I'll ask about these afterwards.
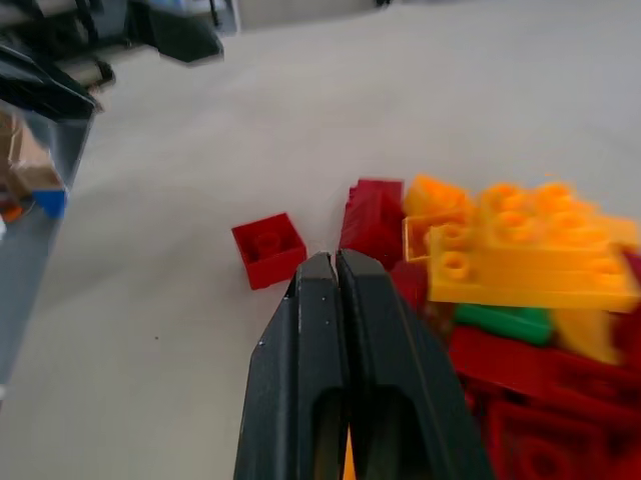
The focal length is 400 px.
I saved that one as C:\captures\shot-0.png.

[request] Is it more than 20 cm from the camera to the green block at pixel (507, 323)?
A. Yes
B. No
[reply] B
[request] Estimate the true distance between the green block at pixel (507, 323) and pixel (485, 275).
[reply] 1.8 cm
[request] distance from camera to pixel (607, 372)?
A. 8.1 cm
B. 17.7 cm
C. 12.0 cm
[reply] C
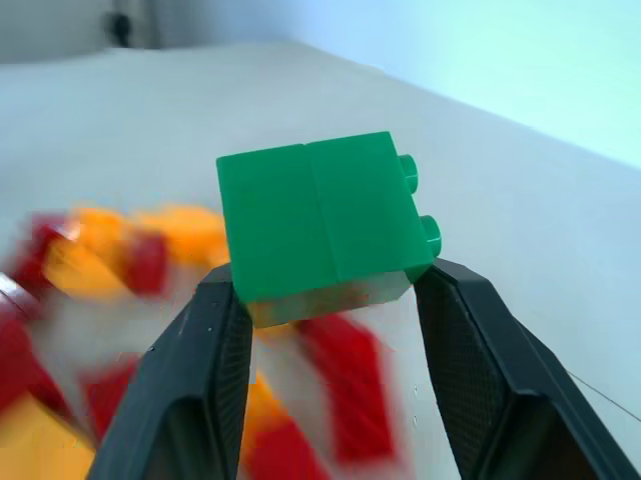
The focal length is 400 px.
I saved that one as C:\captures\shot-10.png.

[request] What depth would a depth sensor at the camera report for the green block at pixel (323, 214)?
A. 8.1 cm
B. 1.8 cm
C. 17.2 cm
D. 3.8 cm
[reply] A
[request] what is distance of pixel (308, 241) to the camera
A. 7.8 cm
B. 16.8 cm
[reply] A
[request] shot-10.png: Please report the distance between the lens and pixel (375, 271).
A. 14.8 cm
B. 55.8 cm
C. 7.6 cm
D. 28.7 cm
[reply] C
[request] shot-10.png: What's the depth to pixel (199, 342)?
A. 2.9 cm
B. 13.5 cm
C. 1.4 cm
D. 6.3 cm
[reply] D
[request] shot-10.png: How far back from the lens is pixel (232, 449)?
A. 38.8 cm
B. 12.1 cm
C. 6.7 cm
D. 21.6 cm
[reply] C
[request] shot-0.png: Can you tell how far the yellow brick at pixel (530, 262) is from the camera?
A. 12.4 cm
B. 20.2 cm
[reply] A
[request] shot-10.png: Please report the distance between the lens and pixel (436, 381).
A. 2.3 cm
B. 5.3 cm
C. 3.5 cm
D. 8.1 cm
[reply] D
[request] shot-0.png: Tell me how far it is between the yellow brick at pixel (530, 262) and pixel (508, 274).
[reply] 0.8 cm
